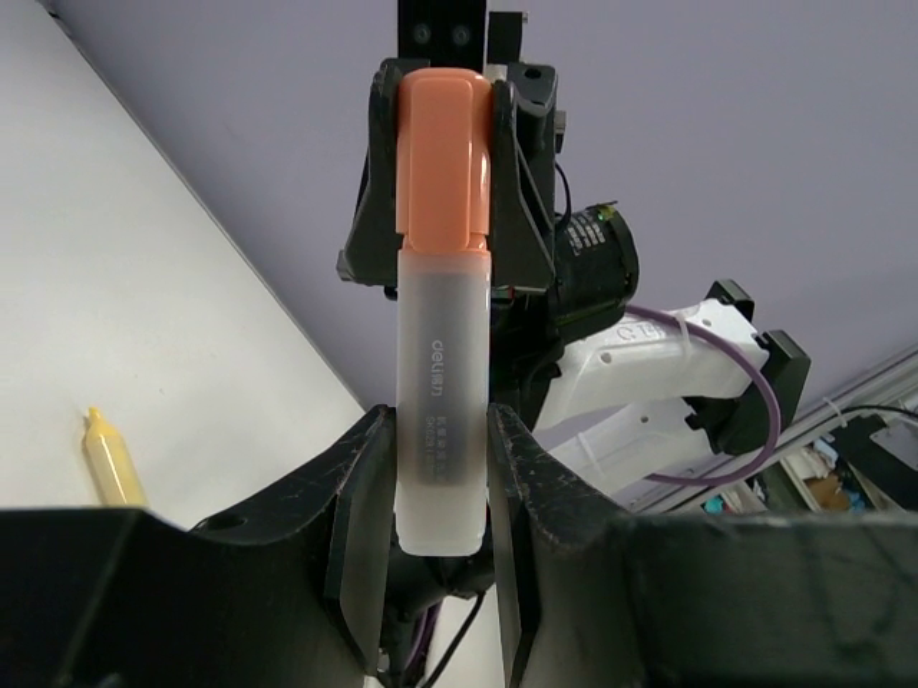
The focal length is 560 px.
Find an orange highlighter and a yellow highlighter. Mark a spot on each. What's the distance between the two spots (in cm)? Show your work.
Orange highlighter: pixel (445, 103), depth: about 13.6 cm
Yellow highlighter: pixel (116, 479), depth: about 35.7 cm
Gap across the image: about 26.0 cm
Depth gap = 35.7 - 13.6 = 22.1 cm
Distance = sqrt(gap across the image^2 + depth gap^2) = sqrt(26.0^2 + 22.1^2) = 34.1 cm
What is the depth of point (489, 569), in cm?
48.5
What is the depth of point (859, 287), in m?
0.725
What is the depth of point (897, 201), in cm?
69.2
